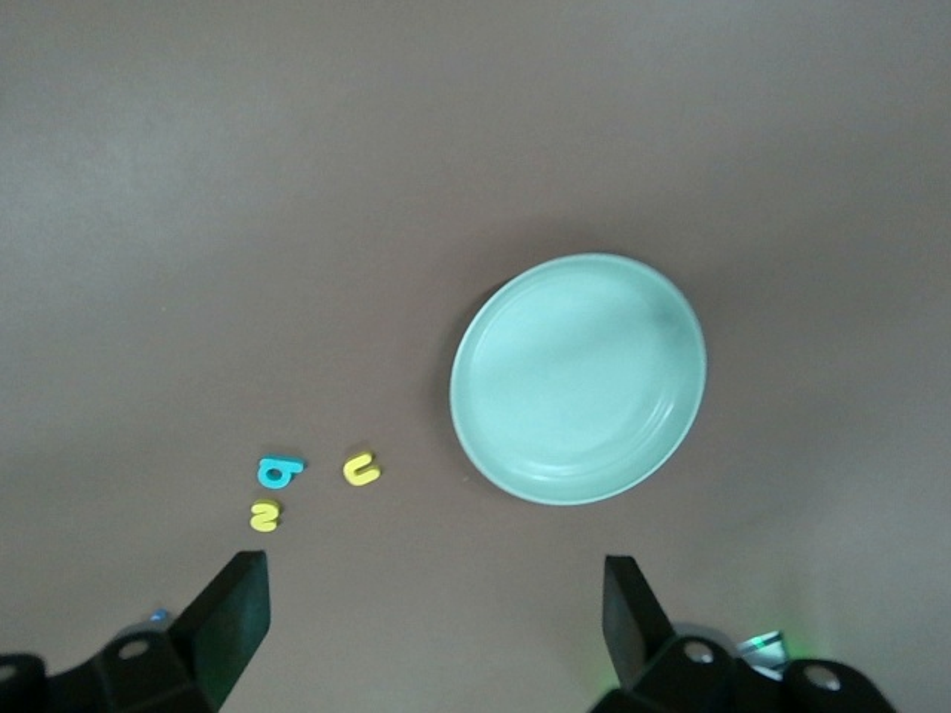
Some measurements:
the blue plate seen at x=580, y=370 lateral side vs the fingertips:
right
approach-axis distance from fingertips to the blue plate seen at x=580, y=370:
29.1 centimeters
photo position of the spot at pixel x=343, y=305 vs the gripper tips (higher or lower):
higher
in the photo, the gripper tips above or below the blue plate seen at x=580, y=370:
below
